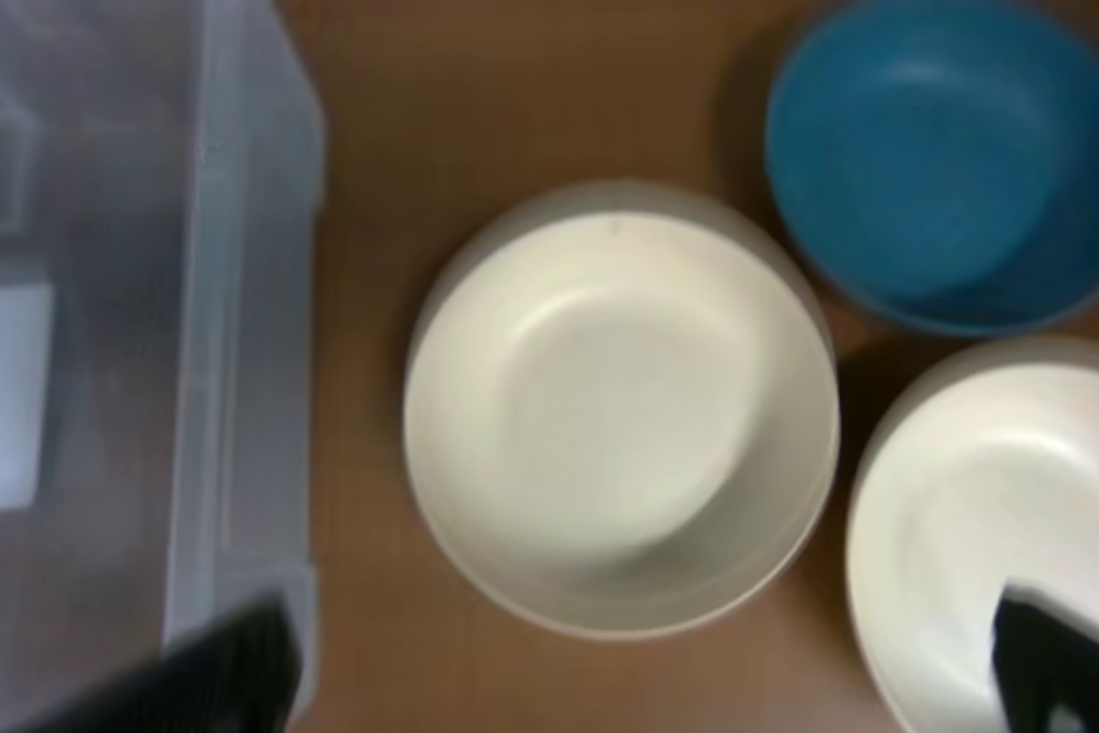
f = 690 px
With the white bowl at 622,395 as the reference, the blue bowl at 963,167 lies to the right in the picture.
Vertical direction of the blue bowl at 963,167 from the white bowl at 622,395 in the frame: up
